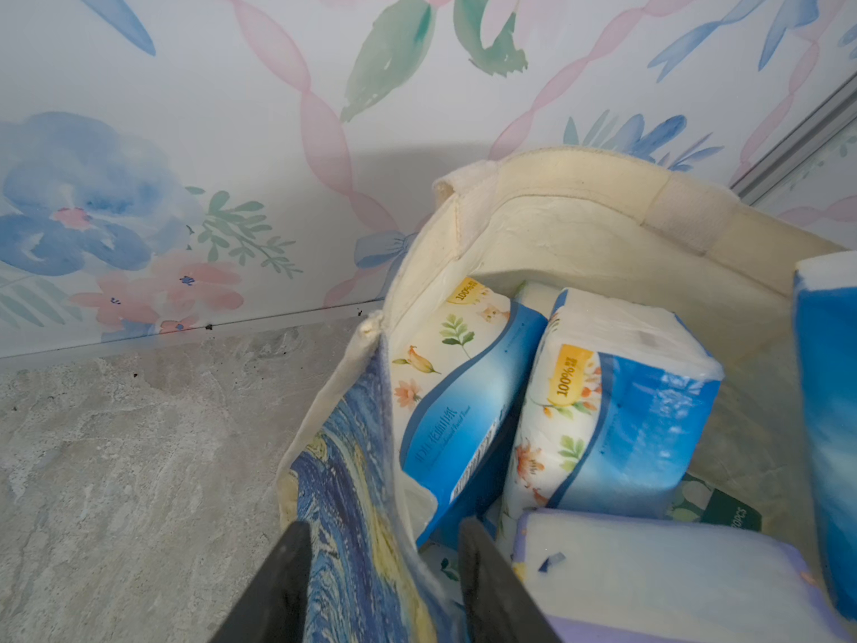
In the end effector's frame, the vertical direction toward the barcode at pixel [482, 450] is down.
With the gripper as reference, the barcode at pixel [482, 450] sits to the right.
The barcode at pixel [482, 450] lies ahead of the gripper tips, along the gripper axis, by 7.2cm.
